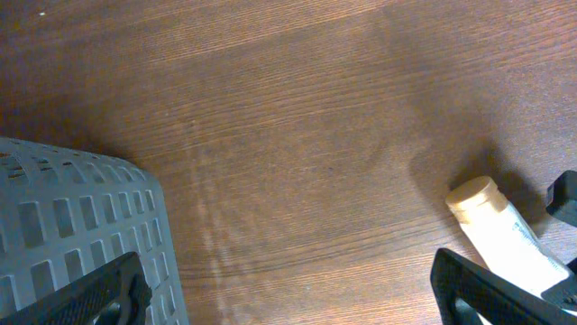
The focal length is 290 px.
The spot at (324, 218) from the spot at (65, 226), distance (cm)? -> ~24.1 centimetres
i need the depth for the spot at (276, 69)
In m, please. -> ~0.348 metres
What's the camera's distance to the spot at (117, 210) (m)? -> ~0.252 metres
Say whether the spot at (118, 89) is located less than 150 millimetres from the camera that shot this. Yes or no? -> no
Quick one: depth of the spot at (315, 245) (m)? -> ~0.342 metres
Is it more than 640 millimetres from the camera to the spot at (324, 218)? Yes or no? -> no
